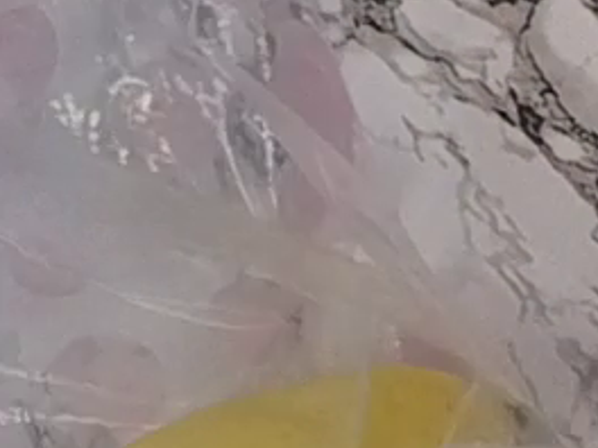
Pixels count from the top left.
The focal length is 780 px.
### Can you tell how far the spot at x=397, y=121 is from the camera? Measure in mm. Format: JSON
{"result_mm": 179}

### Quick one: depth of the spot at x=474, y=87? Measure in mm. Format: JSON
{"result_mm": 173}

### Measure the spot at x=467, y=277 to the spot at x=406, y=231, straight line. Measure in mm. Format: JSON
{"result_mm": 17}

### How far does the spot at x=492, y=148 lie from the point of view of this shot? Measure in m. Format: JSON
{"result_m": 0.168}

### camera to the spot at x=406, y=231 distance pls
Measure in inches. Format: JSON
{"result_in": 6.8}

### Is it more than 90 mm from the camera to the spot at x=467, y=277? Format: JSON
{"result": true}

